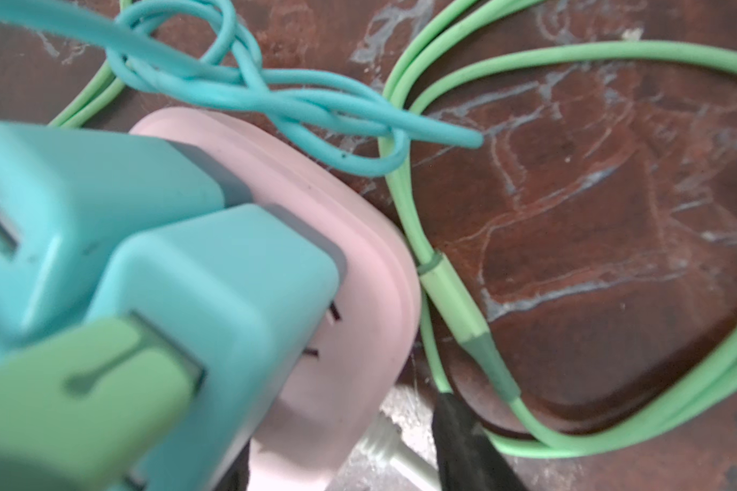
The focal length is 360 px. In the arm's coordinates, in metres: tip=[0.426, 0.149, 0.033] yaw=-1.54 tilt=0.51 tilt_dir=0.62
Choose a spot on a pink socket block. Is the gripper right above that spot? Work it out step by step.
Pink socket block: at (338, 383)
Going straight down, the gripper lands at: (334, 408)
Error right in the picture ≈ 0.003 m
Error up in the picture ≈ 0.010 m
Picture right, in the arm's axes = (cos(yaw), sin(yaw)) = (cos(-1.54), sin(-1.54)) = (0.031, -1.000)
Picture up, in the arm's axes = (-sin(yaw), cos(yaw)) = (1.000, 0.031)
Move = error right × picture right + error up × picture up = 0.003 × (0.031, -1.000) + 0.010 × (1.000, 0.031) = (0.010, -0.003) m
Target = tip + move = (0.426, 0.149) + (0.010, -0.003) = (0.436, 0.146) m
Length of the move = √(0.010² + (-0.003)²) = 0.010 m
Lined up (within 0.02 m)? 0.010 < 0.02, so yes
